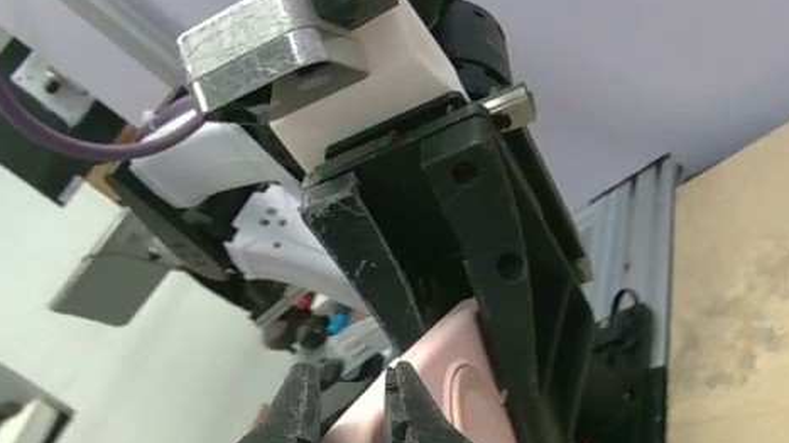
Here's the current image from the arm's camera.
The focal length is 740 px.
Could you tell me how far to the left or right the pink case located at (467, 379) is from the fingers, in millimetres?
31 to the right
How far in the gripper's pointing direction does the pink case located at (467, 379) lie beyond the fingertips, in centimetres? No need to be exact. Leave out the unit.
3
